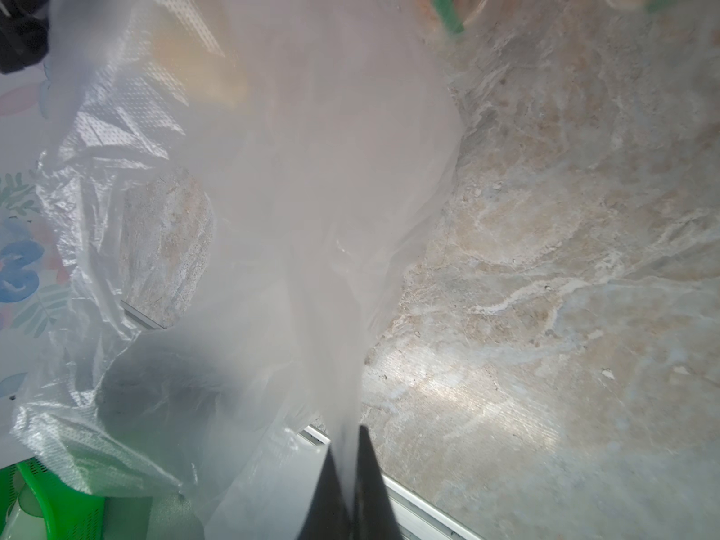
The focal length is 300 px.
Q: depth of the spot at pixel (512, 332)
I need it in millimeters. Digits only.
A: 277
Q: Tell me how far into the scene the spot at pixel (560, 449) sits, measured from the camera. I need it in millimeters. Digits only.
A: 265
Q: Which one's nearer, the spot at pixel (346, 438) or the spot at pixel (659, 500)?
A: spot at pixel (346, 438)
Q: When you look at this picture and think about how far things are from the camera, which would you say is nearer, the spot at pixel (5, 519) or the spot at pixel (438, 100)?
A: spot at pixel (438, 100)
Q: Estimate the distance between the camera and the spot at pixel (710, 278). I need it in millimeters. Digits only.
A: 221
